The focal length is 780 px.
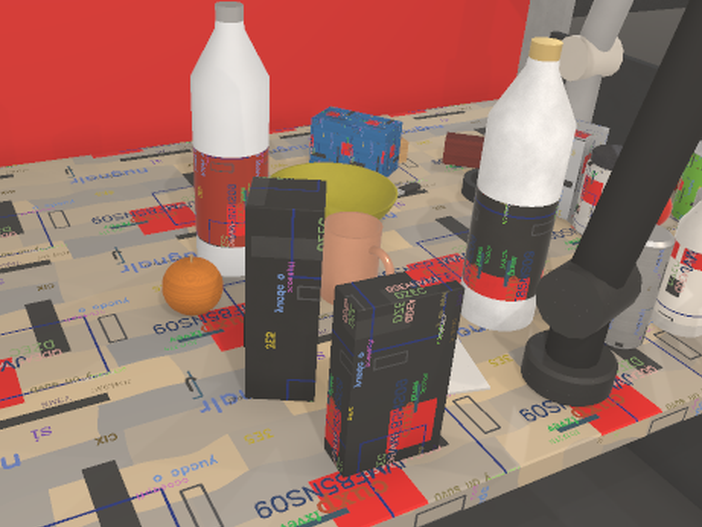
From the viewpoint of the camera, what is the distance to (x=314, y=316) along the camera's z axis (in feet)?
2.293

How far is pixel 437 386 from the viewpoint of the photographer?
2.176ft

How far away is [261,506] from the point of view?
633 millimetres

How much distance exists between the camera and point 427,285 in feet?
2.028

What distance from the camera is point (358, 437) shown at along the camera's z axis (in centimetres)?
65.0

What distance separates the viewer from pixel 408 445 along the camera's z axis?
0.685 metres

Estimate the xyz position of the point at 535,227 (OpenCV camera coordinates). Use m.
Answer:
(0.190, -0.037, 0.815)

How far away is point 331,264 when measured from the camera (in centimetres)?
87.8

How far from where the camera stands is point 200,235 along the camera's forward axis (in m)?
0.930

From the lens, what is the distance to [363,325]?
1.933 feet
